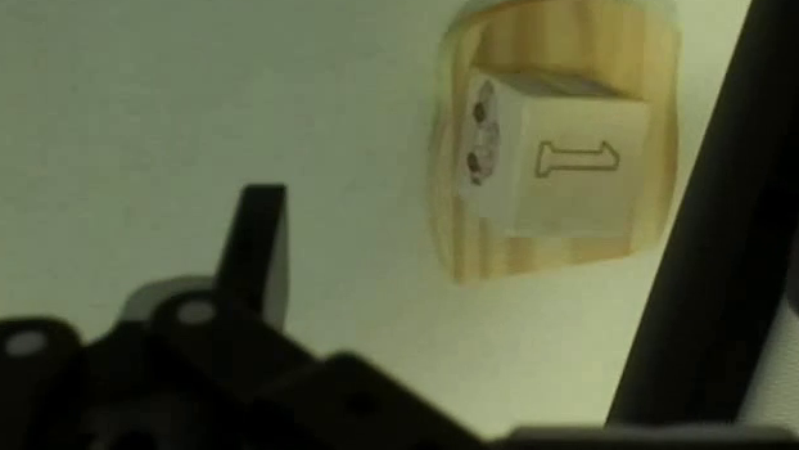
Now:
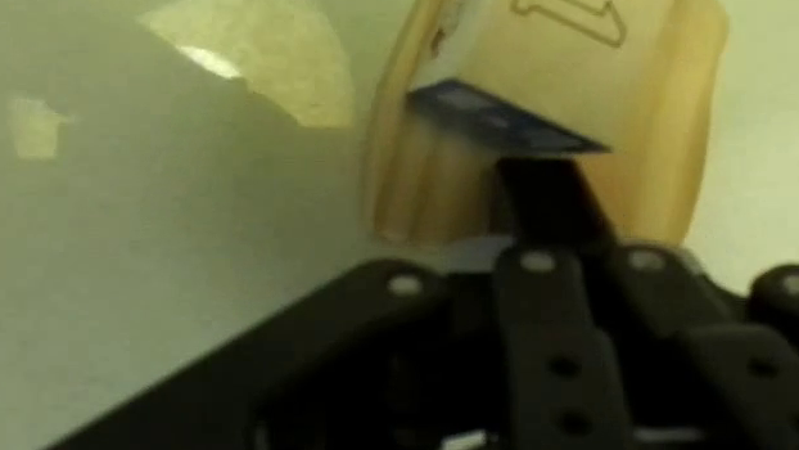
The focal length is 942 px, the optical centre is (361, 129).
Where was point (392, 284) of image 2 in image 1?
on the gripper
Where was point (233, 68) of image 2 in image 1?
out of view
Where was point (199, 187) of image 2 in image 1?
out of view
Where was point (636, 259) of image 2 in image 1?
on the gripper
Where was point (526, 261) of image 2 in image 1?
on the gripper
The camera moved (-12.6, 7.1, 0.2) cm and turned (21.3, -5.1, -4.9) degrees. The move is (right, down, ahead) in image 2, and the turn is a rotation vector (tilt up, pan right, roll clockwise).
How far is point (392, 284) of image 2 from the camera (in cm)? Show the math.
Match in image 1: it moves with the camera, so can't triangulate
Depth by eye: about 11.9 cm
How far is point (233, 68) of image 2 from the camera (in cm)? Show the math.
Match in image 1: out of view, so can't triangulate
Depth by eye: about 17.6 cm
